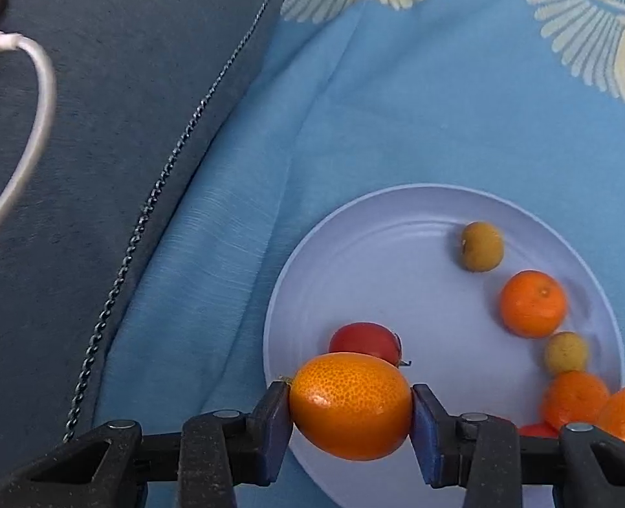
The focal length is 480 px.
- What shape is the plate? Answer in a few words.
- round
- Let me know the depth of the plate located at (367, 260). In inches, please. Tell me briefly.
- That's 10.1 inches.
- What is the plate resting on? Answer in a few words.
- a blue cloth
- Which is at a greater distance from the camera, the spot at pixel (358, 91) or the small yellow fruit located at (565, 352)? Tell me briefly.
- My answer is the spot at pixel (358, 91).
- Of the spot at pixel (114, 286) and the spot at pixel (36, 160), which lies nearer to the camera? Tell me briefly.
- Looks like the spot at pixel (36, 160).
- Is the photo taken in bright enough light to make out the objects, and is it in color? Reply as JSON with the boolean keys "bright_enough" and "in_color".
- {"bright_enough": true, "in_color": true}
- Report the depth value at the spot at pixel (534, 396). In inches, please. Tell me briefly.
- Approximately 8.9 inches.
